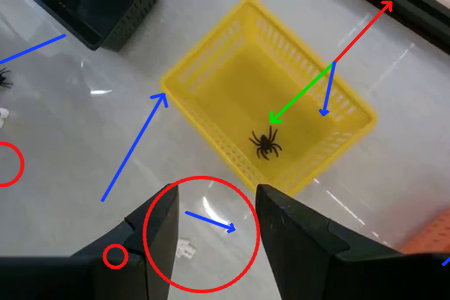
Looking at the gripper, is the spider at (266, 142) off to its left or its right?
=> right
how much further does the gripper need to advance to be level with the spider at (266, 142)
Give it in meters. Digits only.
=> 0.174
